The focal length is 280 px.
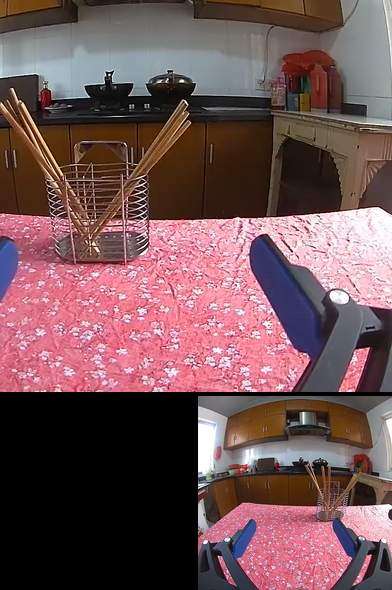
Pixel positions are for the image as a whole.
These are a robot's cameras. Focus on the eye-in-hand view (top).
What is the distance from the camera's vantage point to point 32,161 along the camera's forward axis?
4.612ft

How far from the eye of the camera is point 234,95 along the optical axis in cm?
204.3

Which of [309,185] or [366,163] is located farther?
[309,185]

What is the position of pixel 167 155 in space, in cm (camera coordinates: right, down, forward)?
(-15.5, -22.1, 153.5)

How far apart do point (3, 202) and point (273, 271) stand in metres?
1.815

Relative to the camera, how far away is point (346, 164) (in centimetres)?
90.3

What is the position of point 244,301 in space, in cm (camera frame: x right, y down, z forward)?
(6.6, 13.3, 33.5)

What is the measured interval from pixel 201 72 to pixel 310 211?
4.238ft

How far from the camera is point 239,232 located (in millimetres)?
518

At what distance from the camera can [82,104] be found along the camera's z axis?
73.06 inches

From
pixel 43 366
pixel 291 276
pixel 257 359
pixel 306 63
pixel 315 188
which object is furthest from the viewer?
pixel 306 63

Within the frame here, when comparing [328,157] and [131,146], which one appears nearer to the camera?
[131,146]

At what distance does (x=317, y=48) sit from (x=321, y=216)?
2.070 meters

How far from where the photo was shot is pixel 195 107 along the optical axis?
6.041ft

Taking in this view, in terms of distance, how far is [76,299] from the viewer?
30.8cm

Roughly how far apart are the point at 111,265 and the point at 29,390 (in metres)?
0.231

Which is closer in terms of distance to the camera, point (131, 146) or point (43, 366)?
point (43, 366)

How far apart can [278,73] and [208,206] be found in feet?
4.044

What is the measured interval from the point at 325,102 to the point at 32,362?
207.7 cm

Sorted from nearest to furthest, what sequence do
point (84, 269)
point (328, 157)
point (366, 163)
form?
point (84, 269) < point (366, 163) < point (328, 157)

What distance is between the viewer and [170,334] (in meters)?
0.277

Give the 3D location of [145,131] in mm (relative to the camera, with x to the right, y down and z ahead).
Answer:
(-265, -350, 1470)

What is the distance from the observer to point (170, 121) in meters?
0.371
